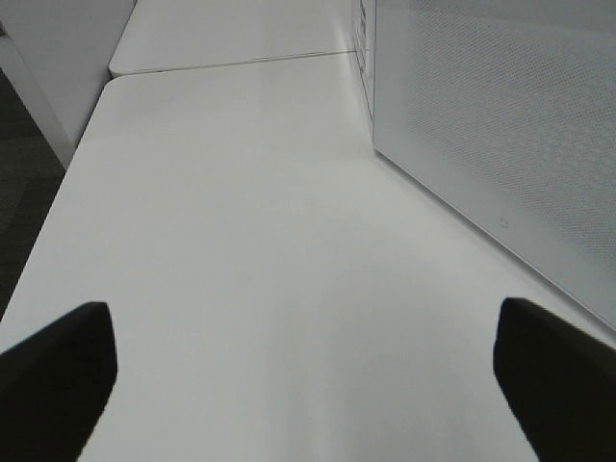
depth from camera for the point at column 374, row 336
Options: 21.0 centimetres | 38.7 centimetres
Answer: 38.7 centimetres
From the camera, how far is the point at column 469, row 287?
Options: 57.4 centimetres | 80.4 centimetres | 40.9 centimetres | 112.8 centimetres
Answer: 40.9 centimetres
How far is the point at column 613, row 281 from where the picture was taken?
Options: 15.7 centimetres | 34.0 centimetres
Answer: 34.0 centimetres
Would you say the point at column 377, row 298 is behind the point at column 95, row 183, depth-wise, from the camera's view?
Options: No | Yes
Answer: No
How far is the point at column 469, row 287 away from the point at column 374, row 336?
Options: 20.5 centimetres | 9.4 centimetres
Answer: 9.4 centimetres
